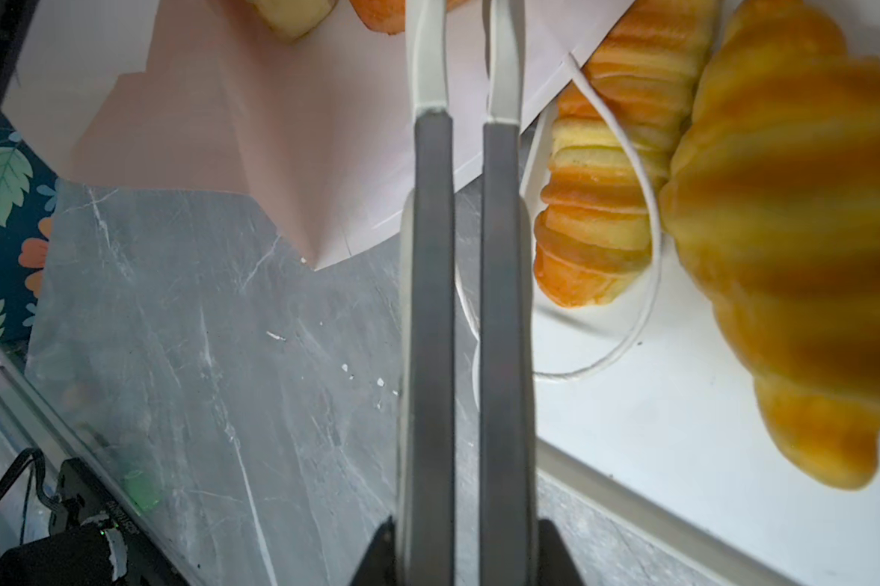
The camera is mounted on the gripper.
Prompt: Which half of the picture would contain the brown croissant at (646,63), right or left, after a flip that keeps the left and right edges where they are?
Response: right

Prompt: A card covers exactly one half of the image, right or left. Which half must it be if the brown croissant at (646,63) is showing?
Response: left

